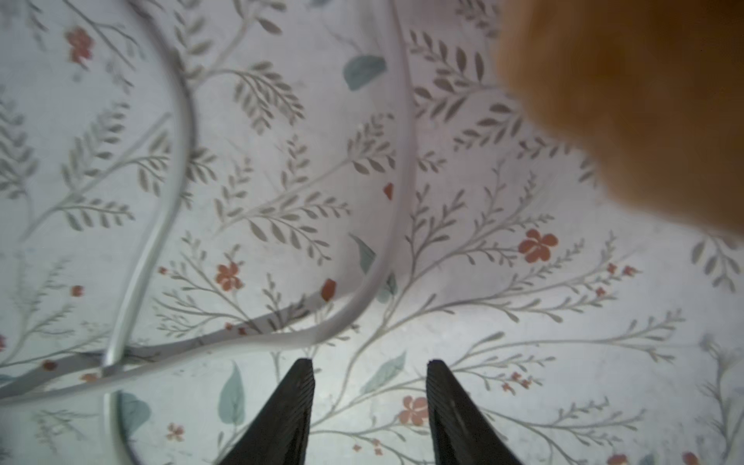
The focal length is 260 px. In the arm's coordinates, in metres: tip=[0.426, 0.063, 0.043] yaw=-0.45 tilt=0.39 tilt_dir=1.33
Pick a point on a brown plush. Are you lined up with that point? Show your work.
Brown plush: at (624, 73)
Where the gripper would land: (375, 337)
Error right in the image ≈ 0.095 m
Error up in the image ≈ 0.106 m
Image right, in the arm's axes = (cos(yaw), sin(yaw)) = (cos(-0.45), sin(-0.45)) = (0.900, -0.435)
Image up, in the arm's axes = (-sin(yaw), cos(yaw)) = (0.435, 0.900)
Move = error right × image right + error up × image up = 0.095 × (0.900, -0.435) + 0.106 × (0.435, 0.900) = (0.132, 0.054) m
Goal = tip + move = (0.426, 0.063) + (0.132, 0.054) = (0.558, 0.117) m
Length of the move = √(0.132² + 0.054²) = 0.143 m
Lined up (within 0.02 m)? 0.143 ≥ 0.02, so no
